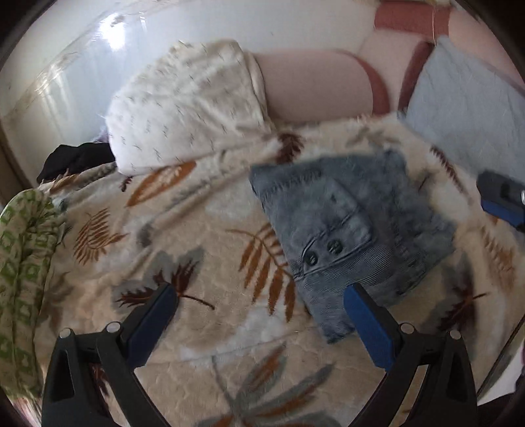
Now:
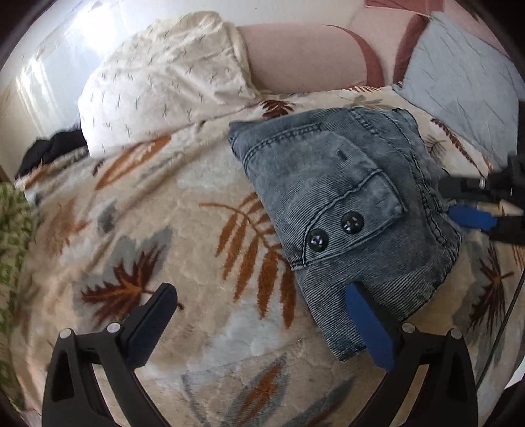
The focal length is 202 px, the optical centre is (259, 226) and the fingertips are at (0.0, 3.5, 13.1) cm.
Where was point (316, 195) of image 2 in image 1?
[311, 227]
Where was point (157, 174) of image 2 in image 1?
[188, 201]
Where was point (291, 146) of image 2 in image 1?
[297, 190]
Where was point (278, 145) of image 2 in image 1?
[287, 188]
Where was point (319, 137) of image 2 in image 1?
[318, 183]
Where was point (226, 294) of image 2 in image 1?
[246, 298]
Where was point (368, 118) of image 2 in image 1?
[359, 164]
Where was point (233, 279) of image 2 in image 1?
[252, 288]
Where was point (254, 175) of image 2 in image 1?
[269, 211]
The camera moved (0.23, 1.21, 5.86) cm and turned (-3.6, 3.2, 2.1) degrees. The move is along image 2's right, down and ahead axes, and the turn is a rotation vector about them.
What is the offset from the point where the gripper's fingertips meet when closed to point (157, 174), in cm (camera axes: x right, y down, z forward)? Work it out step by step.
Match in image 1: (188, 201)
Lens distortion: too large to triangulate
Depth by eye ≈ 22.0 cm
Right of the camera ≈ -12.6 cm
Down from the camera ≈ -6.3 cm
From the fingertips = (right, down, depth) - fingertips = (-12.6, -6.3, 22.0) - (0.0, 3.5, 13.1) = (-12.6, -9.8, 8.9) cm
Between the fingers? no
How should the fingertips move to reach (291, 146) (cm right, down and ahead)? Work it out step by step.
Match in image 1: (297, 190)
Lens distortion: too large to triangulate
Depth by eye ≈ 15.0 cm
Right of the camera ≈ 2.6 cm
Down from the camera ≈ -6.3 cm
From the fingertips = (right, down, depth) - fingertips = (2.6, -6.3, 15.0) - (0.0, 3.5, 13.1) = (2.6, -9.8, 1.9) cm
Between the fingers? no
